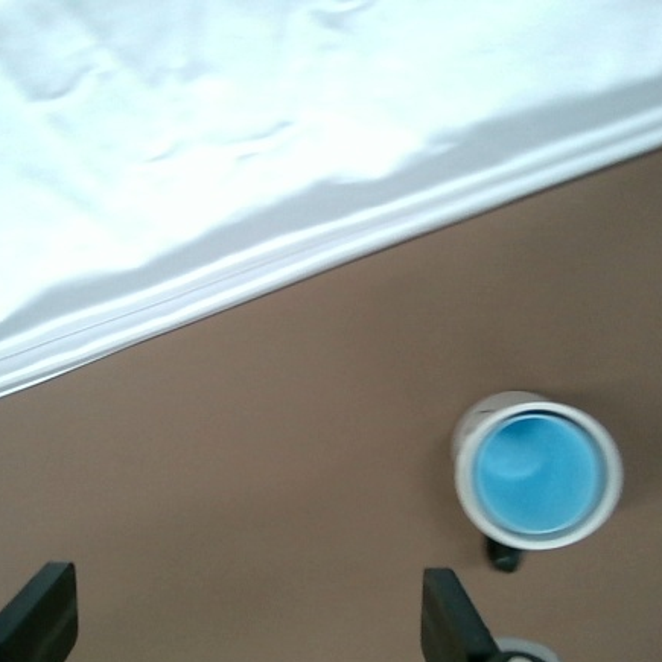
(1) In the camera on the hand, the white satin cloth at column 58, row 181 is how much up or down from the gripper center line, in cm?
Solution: up by 19.3 centimeters
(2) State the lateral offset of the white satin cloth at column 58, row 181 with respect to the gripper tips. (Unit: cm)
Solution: left by 18.4 centimeters
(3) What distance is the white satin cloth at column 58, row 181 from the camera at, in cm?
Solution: 49.5 centimeters
